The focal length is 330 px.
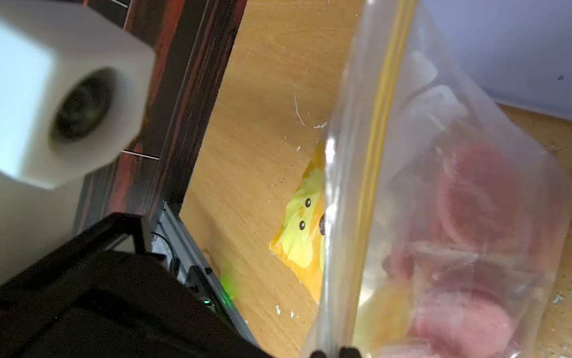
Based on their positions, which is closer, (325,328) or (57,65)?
(57,65)

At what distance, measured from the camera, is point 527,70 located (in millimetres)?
211

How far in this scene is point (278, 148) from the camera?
1.468ft

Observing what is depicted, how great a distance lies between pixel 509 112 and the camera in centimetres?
21.7

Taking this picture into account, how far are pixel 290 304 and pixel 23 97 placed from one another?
34.2 centimetres

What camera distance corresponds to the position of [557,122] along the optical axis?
0.634 ft

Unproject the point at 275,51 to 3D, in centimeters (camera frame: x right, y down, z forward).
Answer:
(-1.2, -17.6, 49.6)

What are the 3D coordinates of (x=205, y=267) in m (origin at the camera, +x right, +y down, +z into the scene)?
(-0.121, 0.128, 0.537)

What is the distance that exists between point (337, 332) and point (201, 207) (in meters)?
0.538

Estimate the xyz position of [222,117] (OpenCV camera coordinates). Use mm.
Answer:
(-107, -100, 599)

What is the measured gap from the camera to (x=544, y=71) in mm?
202

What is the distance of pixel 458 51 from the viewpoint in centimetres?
25.5

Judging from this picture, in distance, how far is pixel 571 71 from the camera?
190 millimetres

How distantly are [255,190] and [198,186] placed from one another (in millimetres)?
192

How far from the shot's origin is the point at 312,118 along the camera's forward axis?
0.398m

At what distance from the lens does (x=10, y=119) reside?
0.224 feet

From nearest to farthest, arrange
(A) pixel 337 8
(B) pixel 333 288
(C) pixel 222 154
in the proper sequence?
(B) pixel 333 288, (A) pixel 337 8, (C) pixel 222 154

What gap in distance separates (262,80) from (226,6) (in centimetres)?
25.1

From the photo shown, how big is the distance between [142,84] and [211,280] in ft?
1.531

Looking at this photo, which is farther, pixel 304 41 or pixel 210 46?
pixel 210 46

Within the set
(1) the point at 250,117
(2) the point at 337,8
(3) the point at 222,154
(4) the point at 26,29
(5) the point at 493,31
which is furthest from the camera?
(3) the point at 222,154

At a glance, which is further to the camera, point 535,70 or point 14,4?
point 535,70

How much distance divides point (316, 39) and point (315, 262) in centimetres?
27.1
